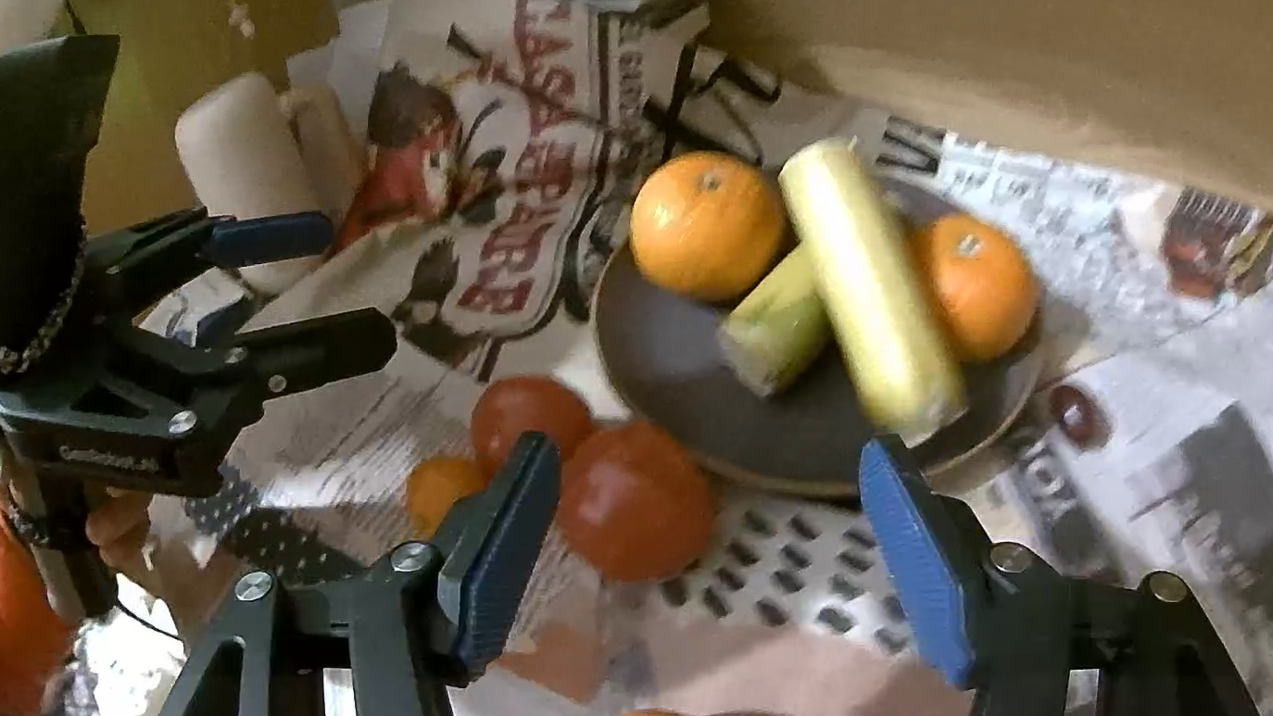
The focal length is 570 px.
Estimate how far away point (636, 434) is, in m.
0.17
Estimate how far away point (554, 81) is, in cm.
31.2
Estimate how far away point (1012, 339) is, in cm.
19.7
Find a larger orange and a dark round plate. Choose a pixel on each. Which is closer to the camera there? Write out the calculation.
Larger orange: at (705, 215), depth ≈ 22.8 cm
Dark round plate: at (798, 441), depth ≈ 19.8 cm
Comparison: 19.8 < 22.8
Closer to the camera: dark round plate
